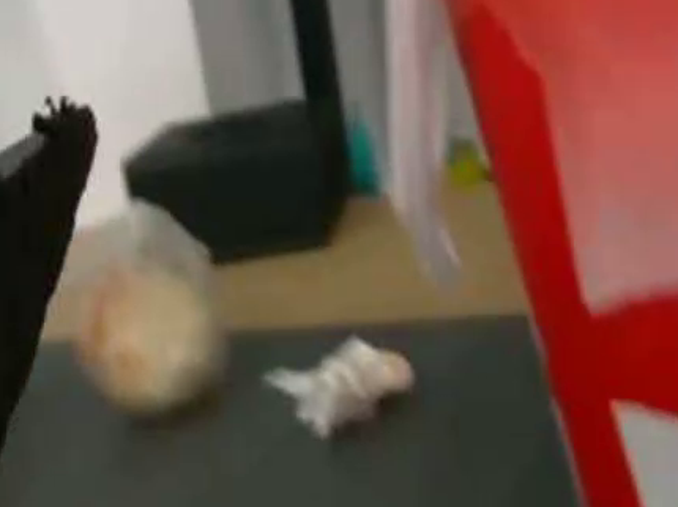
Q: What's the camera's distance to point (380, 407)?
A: 513 mm.
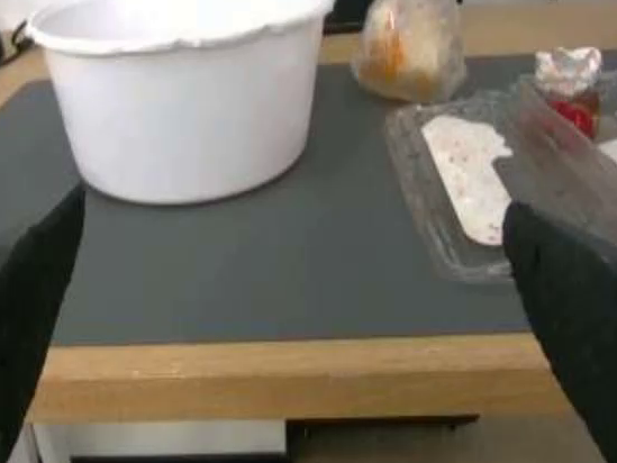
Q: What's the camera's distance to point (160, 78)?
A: 320 mm.
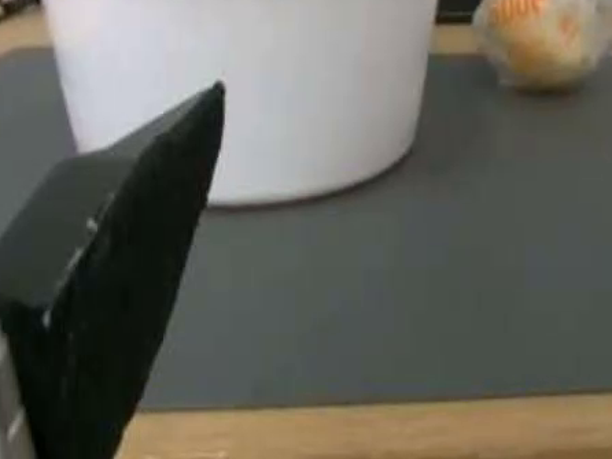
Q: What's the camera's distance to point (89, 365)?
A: 92 mm.
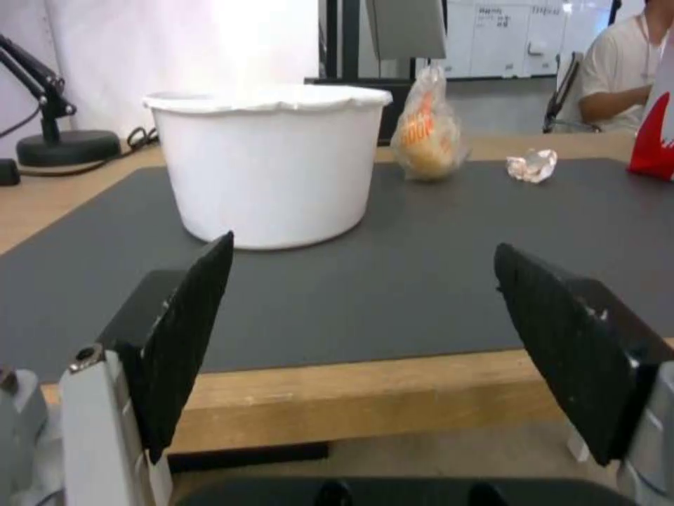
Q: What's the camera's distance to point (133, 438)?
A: 76 mm.
